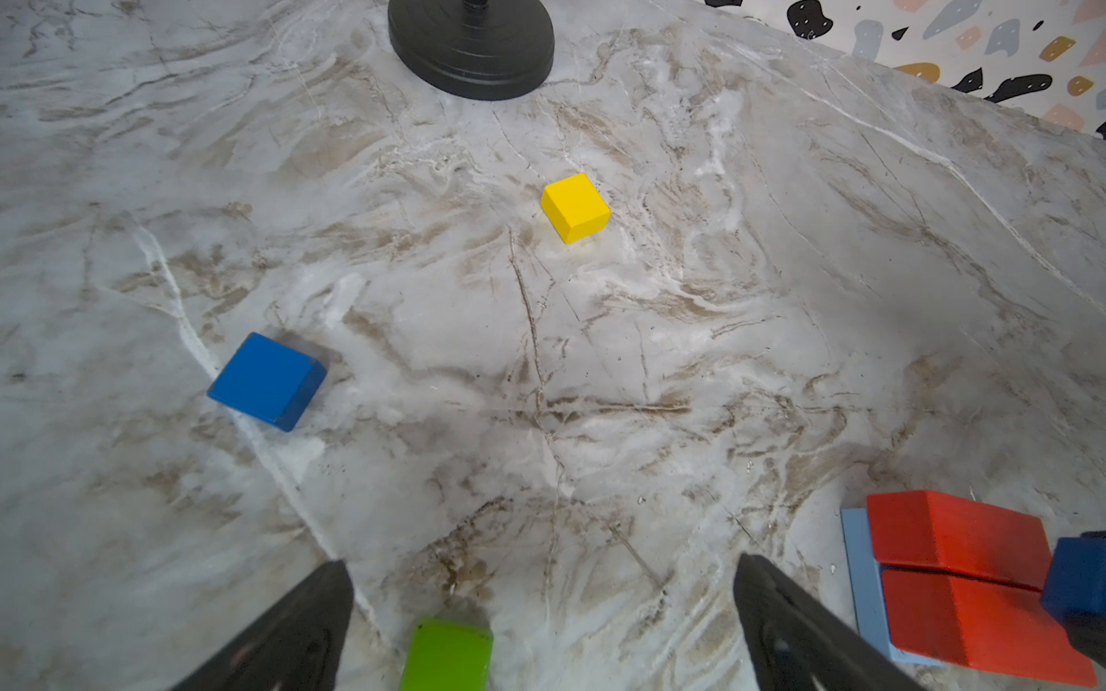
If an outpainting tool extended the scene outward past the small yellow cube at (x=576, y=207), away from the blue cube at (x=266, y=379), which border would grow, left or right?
right
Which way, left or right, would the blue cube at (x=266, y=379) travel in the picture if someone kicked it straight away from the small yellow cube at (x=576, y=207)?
left
